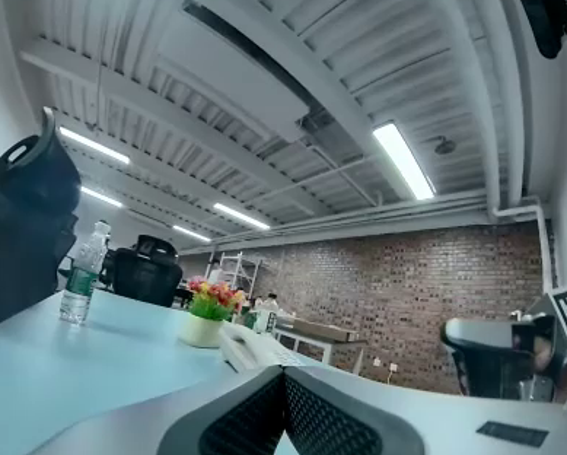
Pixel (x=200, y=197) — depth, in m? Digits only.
4.41

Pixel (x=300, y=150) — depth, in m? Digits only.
3.08

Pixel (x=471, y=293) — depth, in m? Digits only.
2.18

